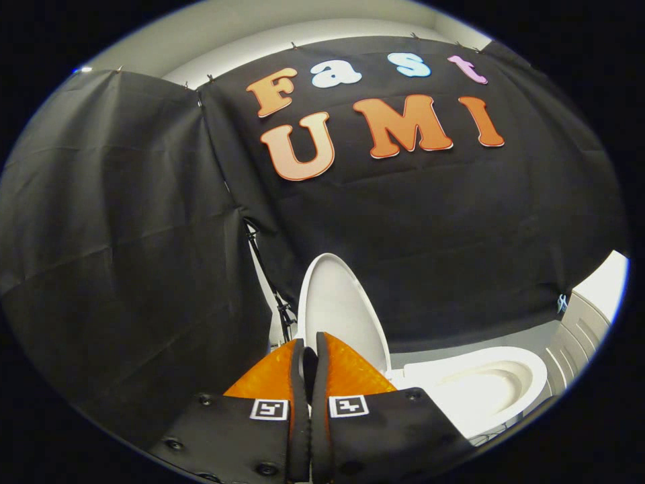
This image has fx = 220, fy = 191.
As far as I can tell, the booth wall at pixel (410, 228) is 36.9 in from the camera.
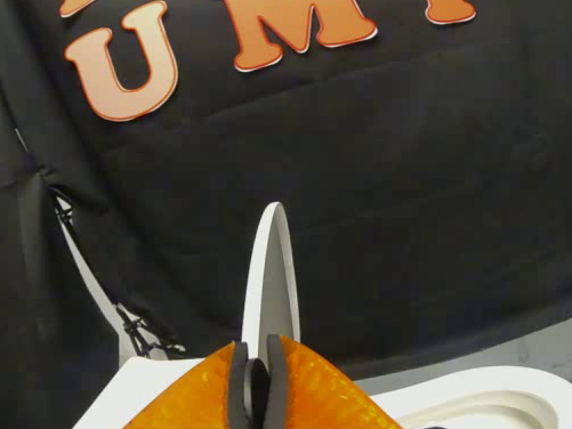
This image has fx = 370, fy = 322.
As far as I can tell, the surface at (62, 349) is 33.8 in from the camera.
